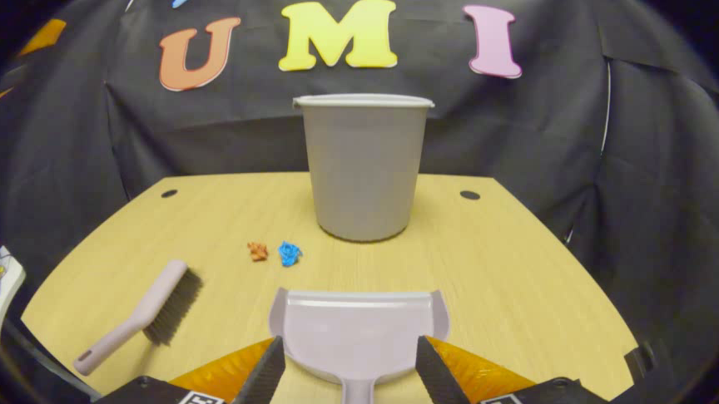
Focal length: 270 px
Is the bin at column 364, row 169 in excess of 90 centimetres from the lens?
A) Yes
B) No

B

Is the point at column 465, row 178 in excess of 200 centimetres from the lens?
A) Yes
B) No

B

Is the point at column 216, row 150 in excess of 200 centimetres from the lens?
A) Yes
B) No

B

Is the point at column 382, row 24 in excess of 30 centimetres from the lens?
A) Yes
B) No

A

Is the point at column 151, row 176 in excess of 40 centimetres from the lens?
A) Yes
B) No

A

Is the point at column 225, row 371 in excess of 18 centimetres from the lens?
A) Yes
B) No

B

